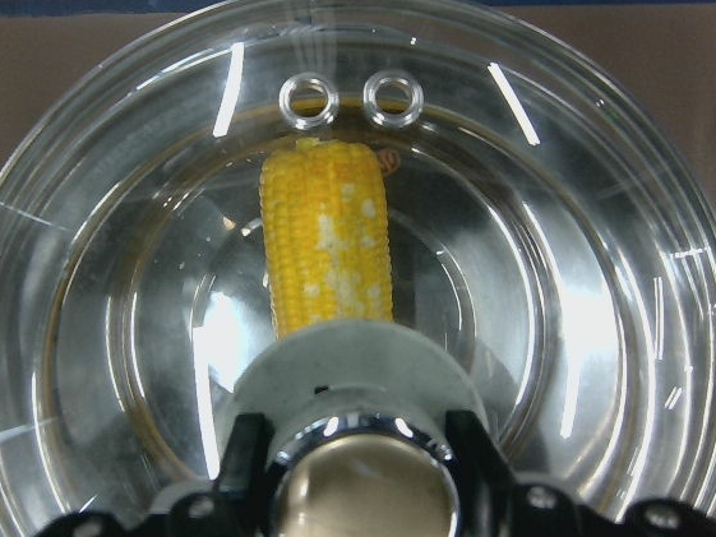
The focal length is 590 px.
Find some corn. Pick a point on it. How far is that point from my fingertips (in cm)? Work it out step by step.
Where the fingertips would meet: pixel (353, 444), depth ≈ 16.0 cm
Corn: pixel (320, 186), depth ≈ 22.6 cm
Ahead = object depth - fingertip depth = 22.6 - 16.0 = 6.6 cm
Right of the fingertips ≈ -0.8 cm
Down from the fingertips ≈ -7.4 cm
Straight-line distance = √(ahead² + right² + down²) = √(6.6² + (-0.8)² + (-7.4)²) = 9.9 cm
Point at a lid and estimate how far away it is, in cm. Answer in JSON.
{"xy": [550, 231], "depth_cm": 23.6}
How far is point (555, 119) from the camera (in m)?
0.194
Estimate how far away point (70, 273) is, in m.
0.212
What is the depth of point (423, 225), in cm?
28.0
